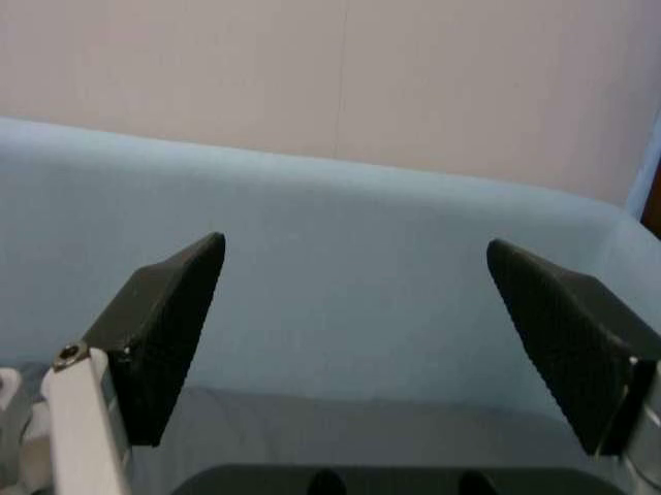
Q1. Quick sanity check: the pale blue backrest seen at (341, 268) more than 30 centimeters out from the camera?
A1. yes

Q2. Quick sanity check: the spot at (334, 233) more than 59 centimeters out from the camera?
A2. no

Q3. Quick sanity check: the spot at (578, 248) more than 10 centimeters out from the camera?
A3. yes

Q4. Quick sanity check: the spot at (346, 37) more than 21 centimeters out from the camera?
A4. yes

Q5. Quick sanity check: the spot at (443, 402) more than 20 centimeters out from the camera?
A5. yes

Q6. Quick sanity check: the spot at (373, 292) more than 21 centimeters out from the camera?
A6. yes

